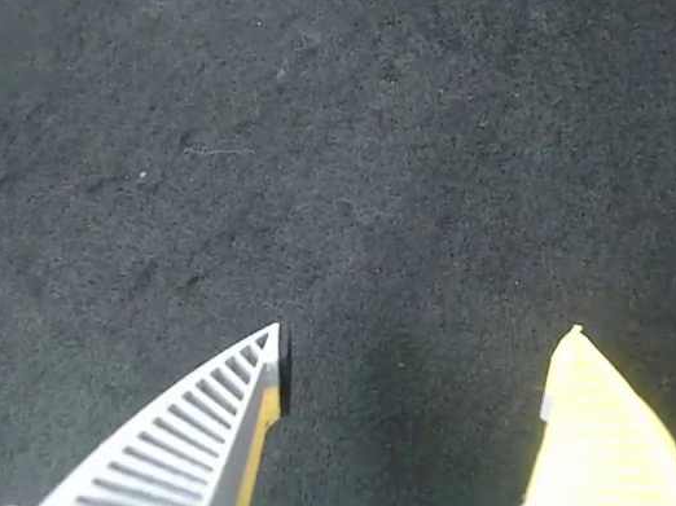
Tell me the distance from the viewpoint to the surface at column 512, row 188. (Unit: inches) 6.4
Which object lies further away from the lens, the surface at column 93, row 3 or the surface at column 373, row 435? surface at column 93, row 3
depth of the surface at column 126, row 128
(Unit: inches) 6.6
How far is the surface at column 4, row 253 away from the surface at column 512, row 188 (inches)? 5.6
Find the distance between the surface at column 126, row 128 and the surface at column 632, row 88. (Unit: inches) 5.8
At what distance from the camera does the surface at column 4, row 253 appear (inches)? 6.3
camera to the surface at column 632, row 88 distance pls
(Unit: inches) 6.7
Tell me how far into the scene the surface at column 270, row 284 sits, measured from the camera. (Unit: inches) 6.2
